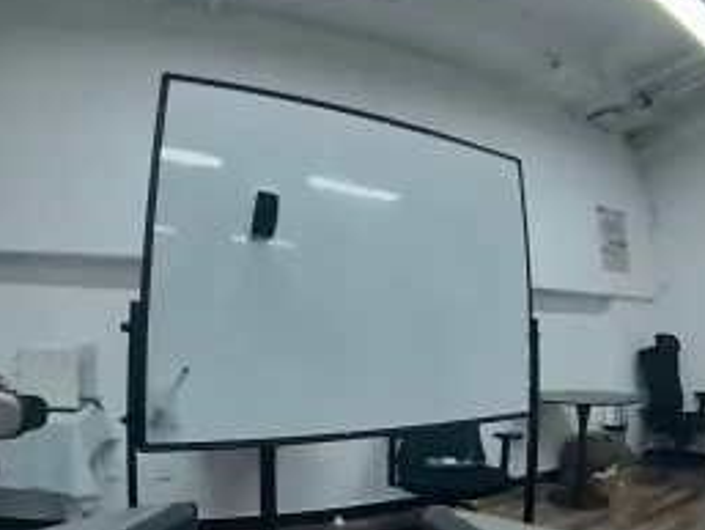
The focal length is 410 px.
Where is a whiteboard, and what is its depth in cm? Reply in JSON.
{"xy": [341, 267], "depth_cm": 107.5}
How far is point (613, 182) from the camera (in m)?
3.259
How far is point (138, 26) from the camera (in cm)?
213.3
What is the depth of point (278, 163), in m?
1.037
